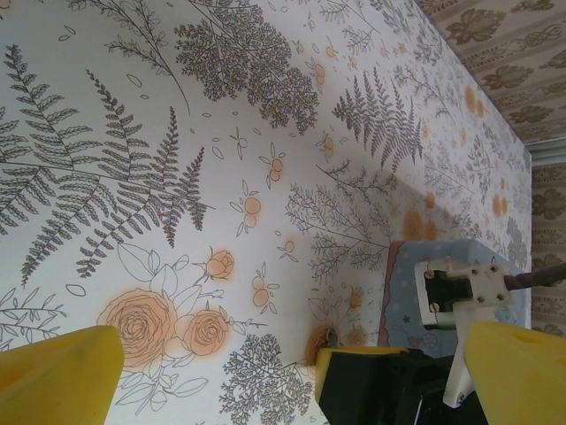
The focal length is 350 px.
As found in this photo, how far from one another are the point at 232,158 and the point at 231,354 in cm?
12.2

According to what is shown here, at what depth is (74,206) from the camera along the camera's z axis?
0.160 metres

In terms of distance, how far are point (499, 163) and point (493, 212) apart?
96 mm

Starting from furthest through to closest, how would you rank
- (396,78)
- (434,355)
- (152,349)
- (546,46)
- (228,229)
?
1. (546,46)
2. (396,78)
3. (434,355)
4. (228,229)
5. (152,349)

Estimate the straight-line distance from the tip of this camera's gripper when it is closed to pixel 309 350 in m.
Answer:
0.178

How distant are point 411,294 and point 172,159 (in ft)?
0.765

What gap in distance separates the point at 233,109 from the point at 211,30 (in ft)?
0.164

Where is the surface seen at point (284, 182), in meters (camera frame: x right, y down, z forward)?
(-0.001, -0.022, 0.250)

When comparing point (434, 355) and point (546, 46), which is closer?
point (434, 355)

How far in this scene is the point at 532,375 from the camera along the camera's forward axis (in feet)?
0.227

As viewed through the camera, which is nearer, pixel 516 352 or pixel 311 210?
pixel 516 352

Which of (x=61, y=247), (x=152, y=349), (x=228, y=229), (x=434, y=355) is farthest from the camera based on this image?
(x=434, y=355)

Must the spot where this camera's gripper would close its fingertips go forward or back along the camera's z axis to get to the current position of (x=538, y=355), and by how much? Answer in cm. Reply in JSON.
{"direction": "back", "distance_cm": 2.4}

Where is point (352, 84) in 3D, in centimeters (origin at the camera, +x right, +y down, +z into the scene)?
(6.0, -11.6, 31.2)

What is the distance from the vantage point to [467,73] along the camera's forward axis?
50.6cm

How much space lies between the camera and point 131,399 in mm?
172

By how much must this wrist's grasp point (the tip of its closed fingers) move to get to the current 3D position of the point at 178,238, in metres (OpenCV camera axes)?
(-0.062, -0.020, 0.100)

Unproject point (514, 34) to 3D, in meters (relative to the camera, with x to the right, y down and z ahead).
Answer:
(0.320, -0.250, 0.478)

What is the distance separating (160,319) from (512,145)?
695mm

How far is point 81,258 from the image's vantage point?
0.161m

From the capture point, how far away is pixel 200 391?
198mm

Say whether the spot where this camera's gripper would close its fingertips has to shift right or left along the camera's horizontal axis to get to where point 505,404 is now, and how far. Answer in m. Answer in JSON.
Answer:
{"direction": "right", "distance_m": 0.049}

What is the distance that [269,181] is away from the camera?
240mm

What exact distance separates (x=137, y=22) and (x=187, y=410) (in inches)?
8.47

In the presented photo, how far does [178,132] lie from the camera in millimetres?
197

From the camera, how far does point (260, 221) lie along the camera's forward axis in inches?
9.19

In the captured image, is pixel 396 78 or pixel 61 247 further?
pixel 396 78
